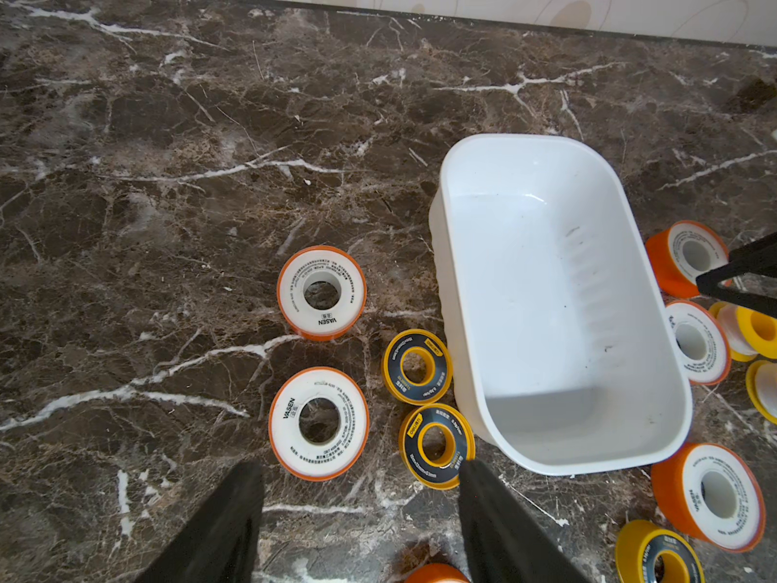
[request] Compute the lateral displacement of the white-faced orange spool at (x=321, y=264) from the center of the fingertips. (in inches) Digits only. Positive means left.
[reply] 1.2
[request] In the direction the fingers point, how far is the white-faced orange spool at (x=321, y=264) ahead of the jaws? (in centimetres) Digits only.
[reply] 18.7
